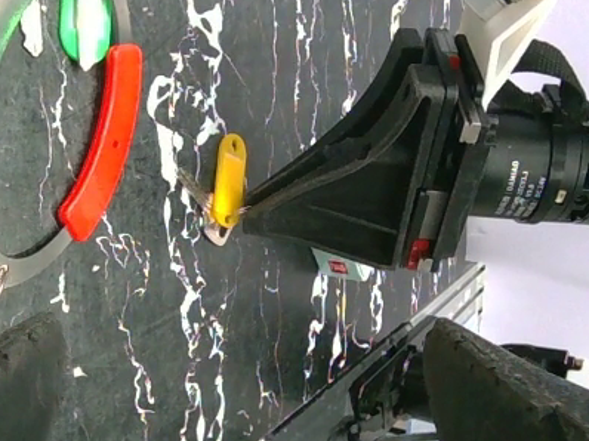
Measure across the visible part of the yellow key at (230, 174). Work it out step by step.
True span ≈ 4.9 cm
Edge pixels: (224, 227), (235, 134)
Span in pixels = √((235 − 224)² + (227 − 134)²) = 94 px
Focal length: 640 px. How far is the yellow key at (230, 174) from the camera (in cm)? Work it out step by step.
Distance = focal length × true span ÷ span in pixels = 640 × 4.9 ÷ 94 = 33.4 cm
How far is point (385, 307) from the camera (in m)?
0.551
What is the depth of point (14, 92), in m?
0.222
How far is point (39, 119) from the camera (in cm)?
23.2
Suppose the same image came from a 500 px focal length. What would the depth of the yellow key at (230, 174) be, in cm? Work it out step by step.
Distance = focal length × true span ÷ span in pixels = 500 × 4.9 ÷ 94 = 26.1 cm
